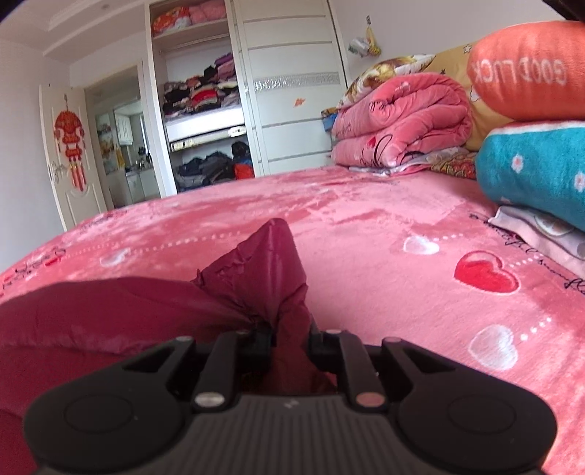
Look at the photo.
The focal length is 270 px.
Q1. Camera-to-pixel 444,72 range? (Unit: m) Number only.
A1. 0.80

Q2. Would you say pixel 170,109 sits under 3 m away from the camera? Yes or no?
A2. yes

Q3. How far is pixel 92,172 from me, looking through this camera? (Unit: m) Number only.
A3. 2.12

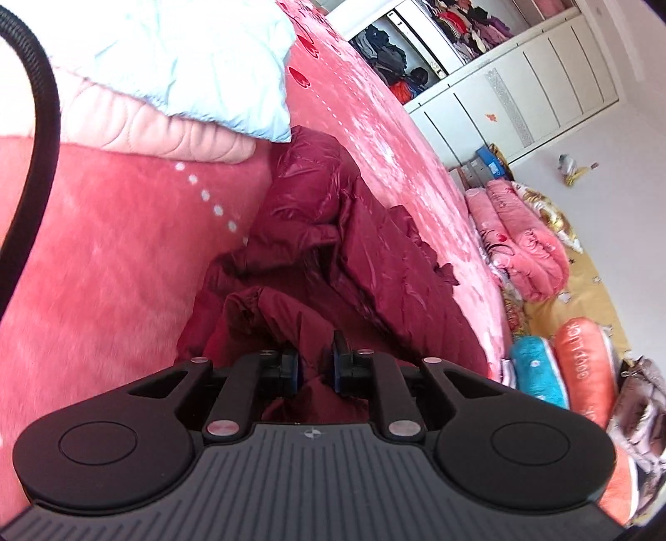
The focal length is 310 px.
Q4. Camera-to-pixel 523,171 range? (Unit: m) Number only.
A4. 1.93

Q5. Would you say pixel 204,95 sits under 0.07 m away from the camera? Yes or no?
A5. no

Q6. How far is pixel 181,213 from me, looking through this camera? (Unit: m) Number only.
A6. 0.20

